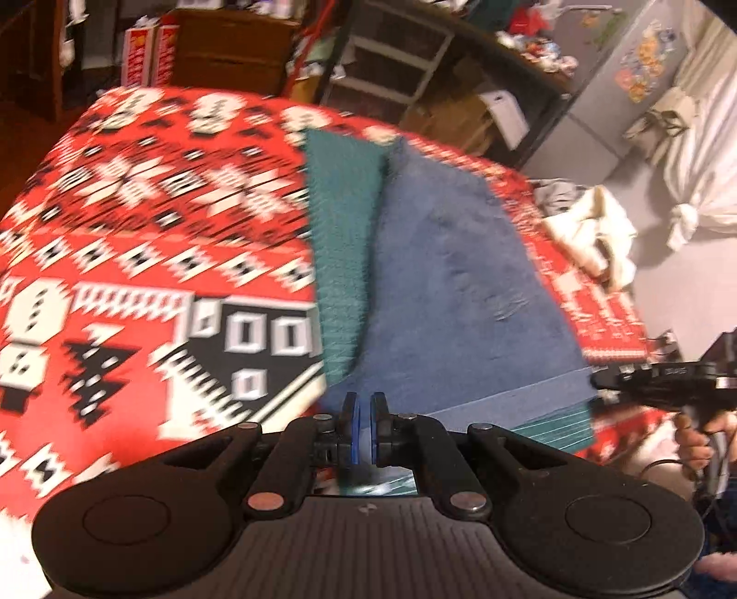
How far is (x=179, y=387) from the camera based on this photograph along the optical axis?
19.0 centimetres

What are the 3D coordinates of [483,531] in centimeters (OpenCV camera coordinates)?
(2.0, 3.7, 5.0)

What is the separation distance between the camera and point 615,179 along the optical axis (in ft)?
4.372

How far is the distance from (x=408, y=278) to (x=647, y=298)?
1598 millimetres

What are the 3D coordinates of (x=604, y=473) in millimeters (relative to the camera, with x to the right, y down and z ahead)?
(53, 34, 58)

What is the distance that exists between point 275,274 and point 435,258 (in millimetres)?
152

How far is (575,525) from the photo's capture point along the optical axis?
0.148 ft

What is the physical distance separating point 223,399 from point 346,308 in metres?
0.120

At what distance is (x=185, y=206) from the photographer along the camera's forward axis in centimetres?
26.4

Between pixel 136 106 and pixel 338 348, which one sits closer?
pixel 338 348

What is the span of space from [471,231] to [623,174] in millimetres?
1647

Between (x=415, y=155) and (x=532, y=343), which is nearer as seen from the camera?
(x=532, y=343)

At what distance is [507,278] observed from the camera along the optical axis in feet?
1.171

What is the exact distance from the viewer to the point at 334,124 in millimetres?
443

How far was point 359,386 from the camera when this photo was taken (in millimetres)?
211

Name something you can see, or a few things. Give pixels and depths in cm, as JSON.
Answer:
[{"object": "folded denim garment", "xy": [452, 295], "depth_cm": 31.0}, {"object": "red patterned blanket", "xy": [138, 240], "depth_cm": 22.9}, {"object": "green cutting mat", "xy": [341, 258], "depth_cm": 29.8}]

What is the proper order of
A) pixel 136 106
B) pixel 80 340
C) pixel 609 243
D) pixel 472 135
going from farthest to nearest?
pixel 472 135 → pixel 609 243 → pixel 136 106 → pixel 80 340

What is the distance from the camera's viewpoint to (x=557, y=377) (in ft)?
0.975
